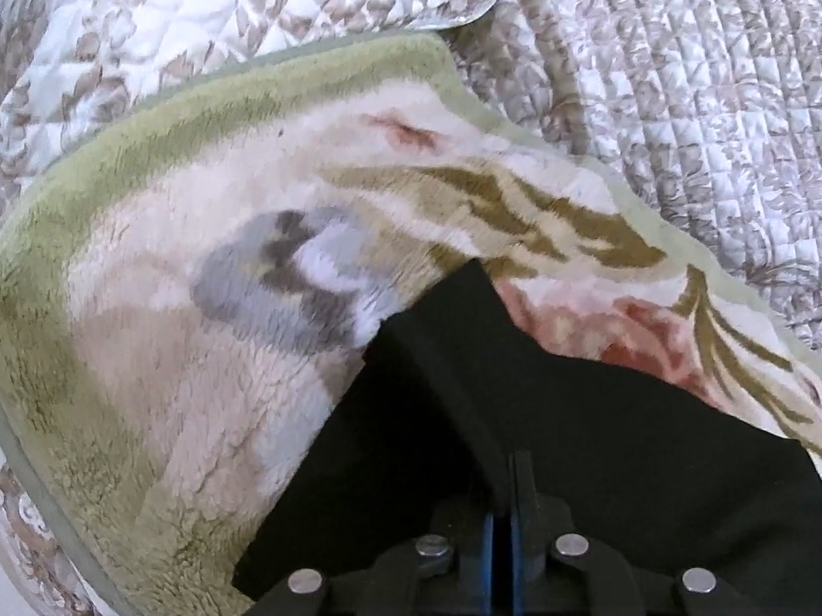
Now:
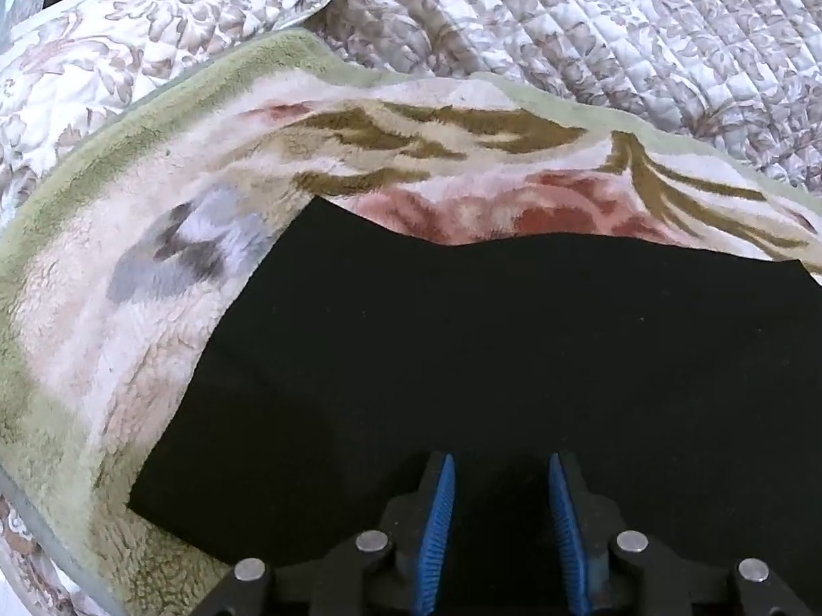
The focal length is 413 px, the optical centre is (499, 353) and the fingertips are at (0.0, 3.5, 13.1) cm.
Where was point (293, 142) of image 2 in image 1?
[430, 197]
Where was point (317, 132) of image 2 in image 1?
[454, 193]
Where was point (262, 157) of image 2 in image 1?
[395, 199]
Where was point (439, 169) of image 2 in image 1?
[545, 268]
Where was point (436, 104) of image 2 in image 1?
[557, 193]
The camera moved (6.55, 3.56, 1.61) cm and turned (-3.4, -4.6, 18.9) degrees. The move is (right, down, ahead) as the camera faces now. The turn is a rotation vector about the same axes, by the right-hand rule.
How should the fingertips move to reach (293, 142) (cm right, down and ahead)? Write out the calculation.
In image 1: (430, 197)
Lens distortion: too large to triangulate
Depth by eye ≈ 18.3 cm
Right of the camera ≈ -11.2 cm
Down from the camera ≈ -11.5 cm
Offset = (right, down, depth) - fingertips = (-11.2, -11.5, 18.3) - (0.0, 3.5, 13.1) = (-11.2, -15.0, 5.2) cm
If I closed now, would that point be between the fingertips? no
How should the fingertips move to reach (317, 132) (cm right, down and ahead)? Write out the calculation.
In image 1: (454, 193)
Lens distortion: too large to triangulate
Depth by eye ≈ 19.3 cm
Right of the camera ≈ -10.3 cm
Down from the camera ≈ -12.5 cm
Offset = (right, down, depth) - fingertips = (-10.3, -12.5, 19.3) - (0.0, 3.5, 13.1) = (-10.3, -16.0, 6.2) cm
If I closed now, would that point be between the fingertips? no
